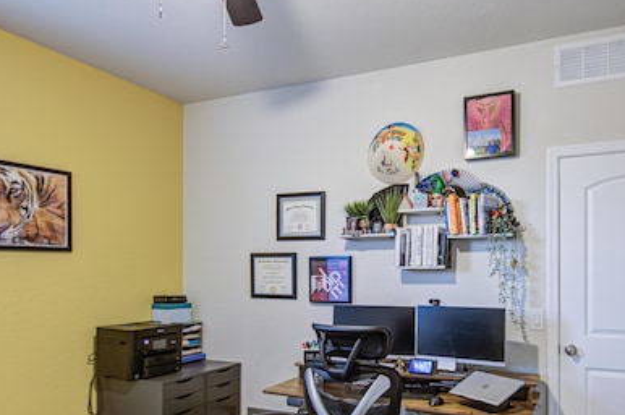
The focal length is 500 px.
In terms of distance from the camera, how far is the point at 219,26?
2.96m

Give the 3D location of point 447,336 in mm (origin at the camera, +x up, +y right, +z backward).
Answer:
(-737, 778, -2755)

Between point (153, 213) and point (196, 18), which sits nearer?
point (196, 18)

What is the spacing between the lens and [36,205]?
10.7 ft

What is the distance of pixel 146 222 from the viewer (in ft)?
13.1

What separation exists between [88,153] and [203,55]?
1.03 m

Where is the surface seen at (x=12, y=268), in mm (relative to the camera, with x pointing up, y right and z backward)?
(-358, -1696, -3138)

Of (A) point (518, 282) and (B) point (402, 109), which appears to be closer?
(A) point (518, 282)

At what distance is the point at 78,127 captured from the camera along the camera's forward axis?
11.7 feet

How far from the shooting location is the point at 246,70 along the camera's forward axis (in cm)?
358

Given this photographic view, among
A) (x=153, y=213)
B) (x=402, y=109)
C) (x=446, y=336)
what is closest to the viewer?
(x=446, y=336)

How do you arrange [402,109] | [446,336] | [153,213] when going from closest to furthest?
[446,336] < [402,109] < [153,213]

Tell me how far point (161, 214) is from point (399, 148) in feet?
6.47

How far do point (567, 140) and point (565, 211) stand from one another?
42 cm

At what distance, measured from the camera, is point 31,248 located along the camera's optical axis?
10.6ft

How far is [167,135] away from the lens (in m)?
4.22

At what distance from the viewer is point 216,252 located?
13.4 feet

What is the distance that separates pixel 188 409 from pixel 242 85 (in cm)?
231

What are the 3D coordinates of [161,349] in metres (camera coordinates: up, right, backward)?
(-0.95, -0.98, -3.45)

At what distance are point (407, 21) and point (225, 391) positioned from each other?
2.80 metres

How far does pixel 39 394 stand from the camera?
3.19 m

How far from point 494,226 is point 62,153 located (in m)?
2.74
